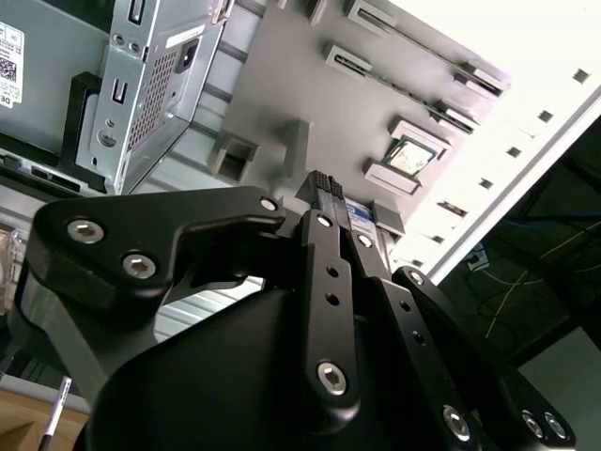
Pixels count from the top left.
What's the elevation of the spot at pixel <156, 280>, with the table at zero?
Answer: 29.2 cm
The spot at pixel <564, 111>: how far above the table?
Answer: 0.0 cm
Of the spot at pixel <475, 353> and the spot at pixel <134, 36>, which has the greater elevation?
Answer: the spot at pixel <475, 353>
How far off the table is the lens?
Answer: 34.4 cm
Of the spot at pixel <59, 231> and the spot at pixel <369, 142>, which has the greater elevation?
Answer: the spot at pixel <59, 231>
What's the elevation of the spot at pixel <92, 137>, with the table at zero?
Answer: 16.4 cm
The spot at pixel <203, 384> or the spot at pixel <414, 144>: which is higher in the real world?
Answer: the spot at pixel <203, 384>
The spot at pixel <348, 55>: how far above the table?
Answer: 1.9 cm
